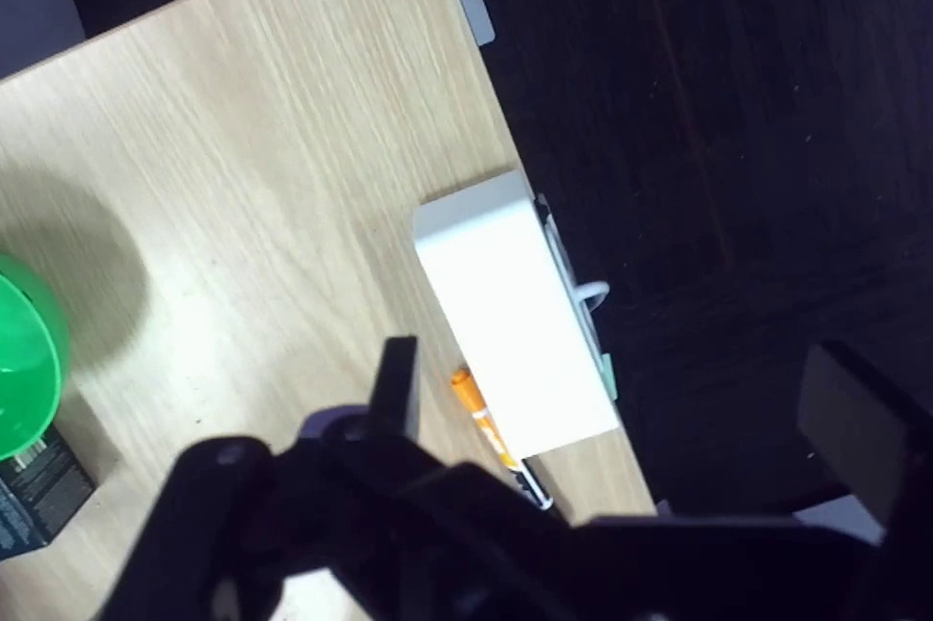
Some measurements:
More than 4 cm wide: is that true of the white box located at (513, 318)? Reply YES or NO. YES
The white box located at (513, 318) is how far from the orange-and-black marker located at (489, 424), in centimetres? 10.6 cm
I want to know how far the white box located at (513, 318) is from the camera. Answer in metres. 0.437 m
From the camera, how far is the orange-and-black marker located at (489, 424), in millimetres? 505 mm
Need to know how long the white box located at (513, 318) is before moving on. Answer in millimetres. 178 mm
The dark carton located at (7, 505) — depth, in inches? 19.1 in
